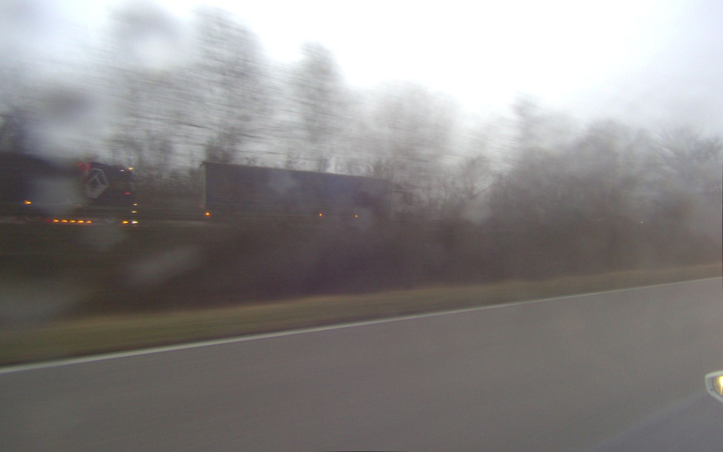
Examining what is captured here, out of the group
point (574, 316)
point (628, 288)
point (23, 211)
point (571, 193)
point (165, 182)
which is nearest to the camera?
point (574, 316)

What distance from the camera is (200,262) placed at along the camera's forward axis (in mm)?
8820

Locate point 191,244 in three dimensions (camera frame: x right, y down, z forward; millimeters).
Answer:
(-4029, 355, 8644)

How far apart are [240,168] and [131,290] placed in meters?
3.78

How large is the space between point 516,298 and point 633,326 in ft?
7.30

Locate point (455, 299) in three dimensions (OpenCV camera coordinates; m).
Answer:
(1.89, 1.41, 7.72)

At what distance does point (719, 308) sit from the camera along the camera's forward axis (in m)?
7.44

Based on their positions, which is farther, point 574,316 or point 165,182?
point 165,182

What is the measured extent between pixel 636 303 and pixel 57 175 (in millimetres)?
12161

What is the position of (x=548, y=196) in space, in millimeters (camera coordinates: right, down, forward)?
(8350, -1424, 16771)

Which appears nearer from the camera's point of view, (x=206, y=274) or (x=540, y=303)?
(x=540, y=303)

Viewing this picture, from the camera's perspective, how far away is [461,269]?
505 inches

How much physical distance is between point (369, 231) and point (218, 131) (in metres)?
5.23

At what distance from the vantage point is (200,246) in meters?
8.65

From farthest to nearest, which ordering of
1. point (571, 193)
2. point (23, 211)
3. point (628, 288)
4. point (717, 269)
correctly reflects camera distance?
1. point (571, 193)
2. point (717, 269)
3. point (628, 288)
4. point (23, 211)

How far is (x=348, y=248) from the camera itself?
34.5ft

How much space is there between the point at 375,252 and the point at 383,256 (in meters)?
0.47

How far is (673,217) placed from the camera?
71.4 ft

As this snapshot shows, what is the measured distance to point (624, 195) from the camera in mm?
19416

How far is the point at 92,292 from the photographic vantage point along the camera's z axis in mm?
7500

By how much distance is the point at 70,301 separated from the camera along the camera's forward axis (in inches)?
301

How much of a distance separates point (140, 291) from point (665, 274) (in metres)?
15.3

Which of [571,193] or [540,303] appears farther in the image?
[571,193]
